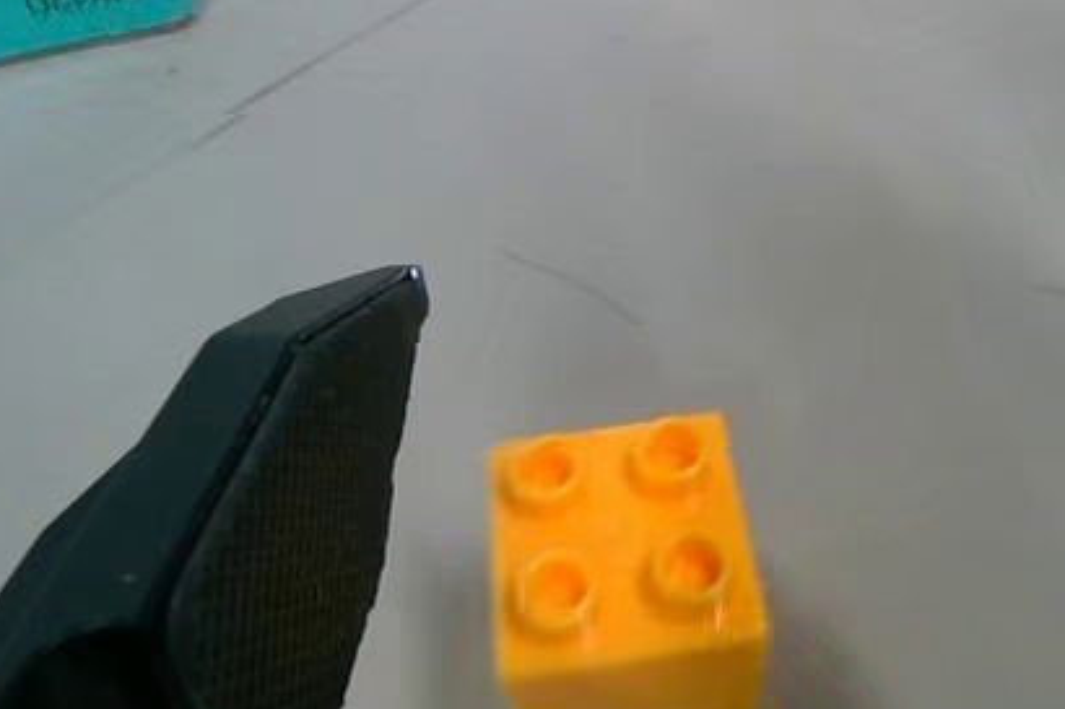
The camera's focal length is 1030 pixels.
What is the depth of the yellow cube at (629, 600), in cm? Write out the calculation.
True size ≈ 3.1 cm
Edges: (493, 621), (760, 580)
Apparent size = √((760 − 493)² + (621 − 580)²) = 270 px
Distance = focal length × true size ÷ apparent size = 1030 × 3.1 ÷ 270 = 11.8 cm
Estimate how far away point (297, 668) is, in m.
0.07
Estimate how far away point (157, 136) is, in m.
0.24
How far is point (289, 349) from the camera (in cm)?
7.5
